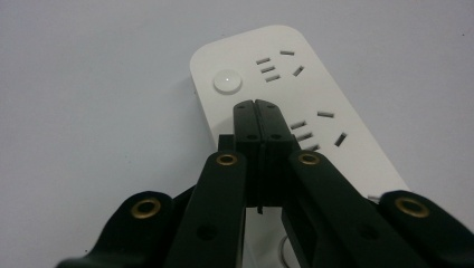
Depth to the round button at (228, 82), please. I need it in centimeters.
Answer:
Roughly 13 centimeters.
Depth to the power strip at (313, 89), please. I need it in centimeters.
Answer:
Roughly 12 centimeters.
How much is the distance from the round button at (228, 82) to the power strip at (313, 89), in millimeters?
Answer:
Roughly 43 millimeters.
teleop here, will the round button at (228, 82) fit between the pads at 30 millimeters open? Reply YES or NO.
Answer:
YES.
